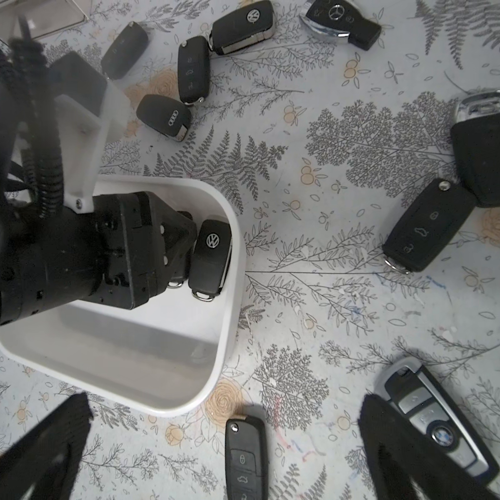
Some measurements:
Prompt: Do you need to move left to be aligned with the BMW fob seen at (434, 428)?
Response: no

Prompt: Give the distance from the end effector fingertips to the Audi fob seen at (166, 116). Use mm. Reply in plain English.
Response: The straight-line distance between the gripper tips and the Audi fob seen at (166, 116) is 271 mm.

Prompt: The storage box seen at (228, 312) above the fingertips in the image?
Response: Yes.

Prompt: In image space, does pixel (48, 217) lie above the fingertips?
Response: Yes.

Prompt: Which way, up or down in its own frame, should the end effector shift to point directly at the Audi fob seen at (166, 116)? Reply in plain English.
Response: For pointing at the Audi fob seen at (166, 116), the required vertical shift in the gripper's frame is up.

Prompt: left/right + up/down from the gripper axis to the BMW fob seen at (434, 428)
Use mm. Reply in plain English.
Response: In the end effector's frame, pointing the fingers straight at the BMW fob seen at (434, 428) calls for a shift of 138 mm right and 92 mm down.

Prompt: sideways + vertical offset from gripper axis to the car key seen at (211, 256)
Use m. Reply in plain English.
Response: The sideways and vertical offset from the gripper's axis to the car key seen at (211, 256) is 0.013 m left and 0.029 m down.

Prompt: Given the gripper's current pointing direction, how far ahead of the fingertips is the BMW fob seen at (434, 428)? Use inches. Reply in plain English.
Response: The approach-axis offset between the TCP and the BMW fob seen at (434, 428) is 2.1 in.

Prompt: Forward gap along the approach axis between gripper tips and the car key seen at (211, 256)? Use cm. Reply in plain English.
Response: The along-axis distance from the fingertips to the car key seen at (211, 256) works out to 16.0 cm.

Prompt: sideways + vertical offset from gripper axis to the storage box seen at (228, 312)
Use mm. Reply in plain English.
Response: The sideways and vertical offset from the gripper's axis to the storage box seen at (228, 312) is 2 mm right and 34 mm down.

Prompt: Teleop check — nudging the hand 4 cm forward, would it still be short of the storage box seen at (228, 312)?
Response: yes

